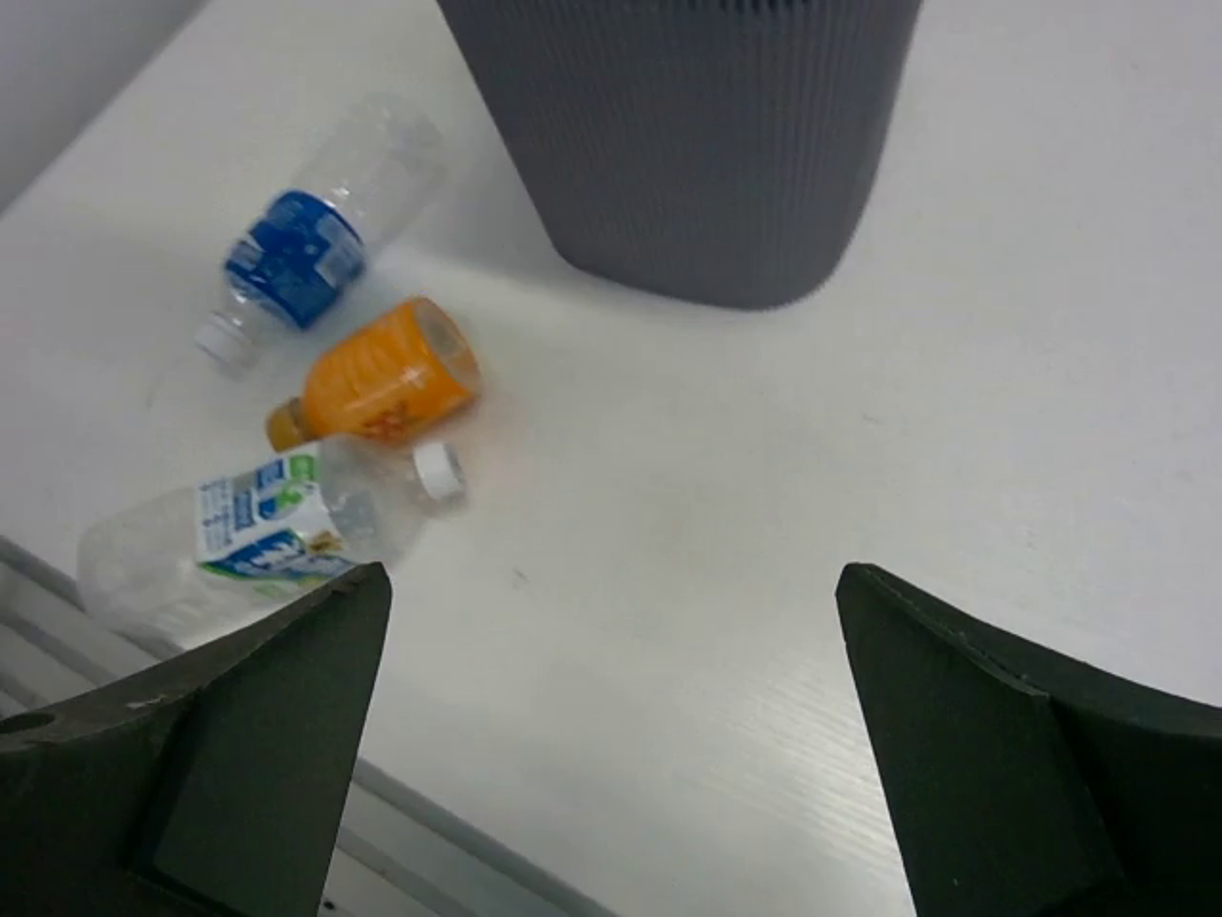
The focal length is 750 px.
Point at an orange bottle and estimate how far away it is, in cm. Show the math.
Position in the image: (384, 373)
Endpoints: (279, 449), (464, 338)
Apparent size = sqrt((464 - 279)^2 + (449 - 338)^2) = 216 px
Actual size: about 12.0 cm
Distance from the camera = focal length * actual size / apparent size = 750 * 12.0 / 216 = 41.7 cm
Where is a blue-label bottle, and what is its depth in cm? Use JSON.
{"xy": [308, 251], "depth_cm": 46.2}
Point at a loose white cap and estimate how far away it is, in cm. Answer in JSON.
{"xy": [442, 469], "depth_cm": 38.3}
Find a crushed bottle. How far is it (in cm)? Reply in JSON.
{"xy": [251, 537], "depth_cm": 36.2}
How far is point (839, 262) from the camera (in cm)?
44.6
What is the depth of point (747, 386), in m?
0.422
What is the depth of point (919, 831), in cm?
11.0
